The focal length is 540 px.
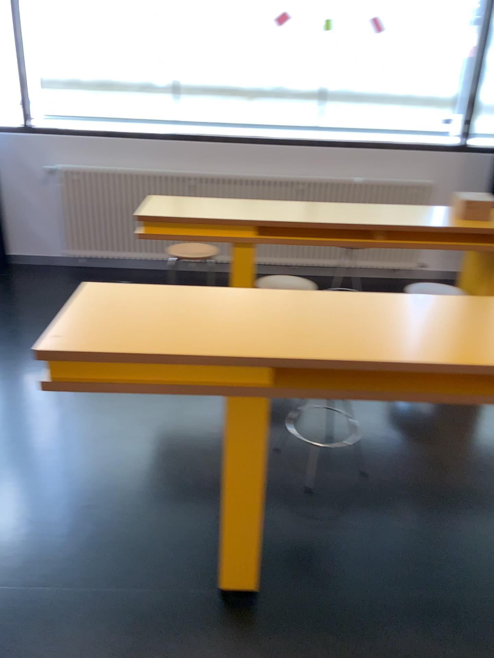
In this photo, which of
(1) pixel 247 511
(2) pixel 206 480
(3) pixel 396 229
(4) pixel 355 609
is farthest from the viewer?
(3) pixel 396 229

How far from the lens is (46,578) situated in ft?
5.88

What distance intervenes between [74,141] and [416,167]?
2.73m

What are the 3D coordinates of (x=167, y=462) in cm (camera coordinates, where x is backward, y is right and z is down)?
(-235, -34, 61)

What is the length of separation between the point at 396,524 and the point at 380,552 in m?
0.17

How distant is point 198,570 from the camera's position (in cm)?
184

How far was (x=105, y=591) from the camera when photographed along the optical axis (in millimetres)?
1755

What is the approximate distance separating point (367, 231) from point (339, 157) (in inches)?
70.4

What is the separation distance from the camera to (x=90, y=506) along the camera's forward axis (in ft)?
6.84

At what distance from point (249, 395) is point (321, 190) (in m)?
3.09

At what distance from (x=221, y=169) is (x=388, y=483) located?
2877 mm

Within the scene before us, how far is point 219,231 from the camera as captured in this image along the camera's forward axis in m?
2.83

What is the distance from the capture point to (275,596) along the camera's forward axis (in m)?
1.77

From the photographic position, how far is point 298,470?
234 cm

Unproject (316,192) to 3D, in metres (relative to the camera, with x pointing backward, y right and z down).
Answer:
(-4.18, 0.54, -0.99)

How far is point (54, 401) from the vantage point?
276cm

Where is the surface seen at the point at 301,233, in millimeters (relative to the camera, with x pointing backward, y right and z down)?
(-2777, 281, -449)

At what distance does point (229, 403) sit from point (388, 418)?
1.47 meters

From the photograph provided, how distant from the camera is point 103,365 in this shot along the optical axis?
4.60ft

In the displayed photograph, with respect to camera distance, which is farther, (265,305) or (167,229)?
(167,229)

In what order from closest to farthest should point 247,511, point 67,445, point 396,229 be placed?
point 247,511 < point 67,445 < point 396,229

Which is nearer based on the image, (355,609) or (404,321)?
(404,321)
